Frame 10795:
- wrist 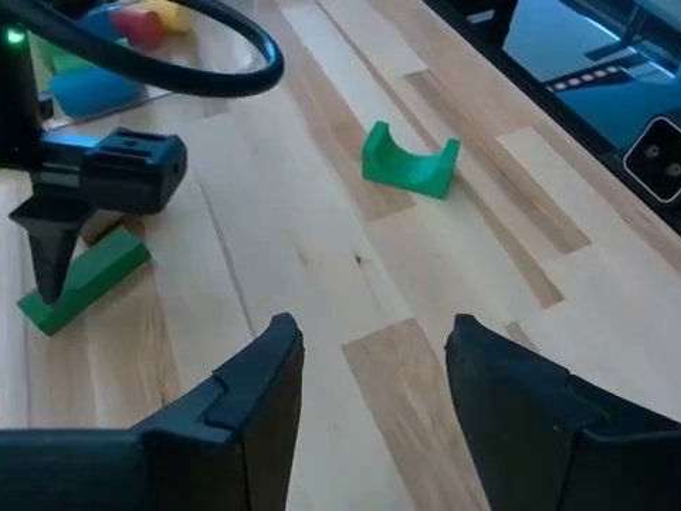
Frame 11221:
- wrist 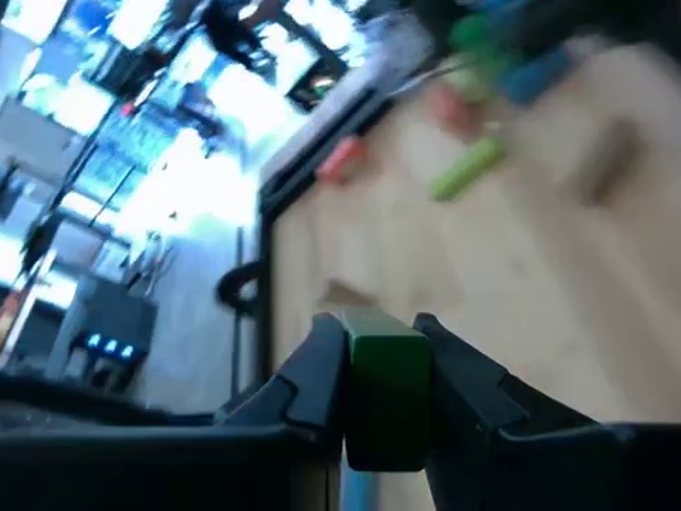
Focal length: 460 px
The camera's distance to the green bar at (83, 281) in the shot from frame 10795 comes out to 26.2 centimetres.
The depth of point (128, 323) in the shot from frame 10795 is 26.3 centimetres.
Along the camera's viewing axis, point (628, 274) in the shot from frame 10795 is 28.0 centimetres out.
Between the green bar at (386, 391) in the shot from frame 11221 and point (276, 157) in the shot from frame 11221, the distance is 76.7 centimetres.
